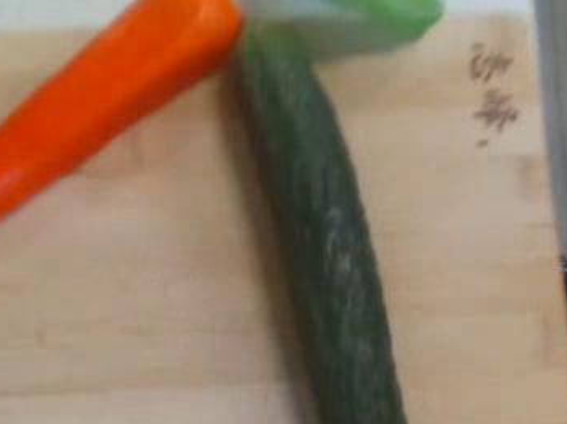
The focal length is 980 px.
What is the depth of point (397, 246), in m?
0.42
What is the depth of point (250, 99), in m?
0.41
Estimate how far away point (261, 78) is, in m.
0.40
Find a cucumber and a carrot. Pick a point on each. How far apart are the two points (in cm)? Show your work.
Cucumber: at (306, 172), depth ≈ 38.8 cm
Carrot: at (177, 33), depth ≈ 40.5 cm
Offset in the image plane ≈ 8.0 cm
Depth offset = 40.5 - 38.8 = 1.7 cm
Distance = √(offset in the image plane² + depth offset²) = √(8.0² + 1.7²) = 8.2 cm
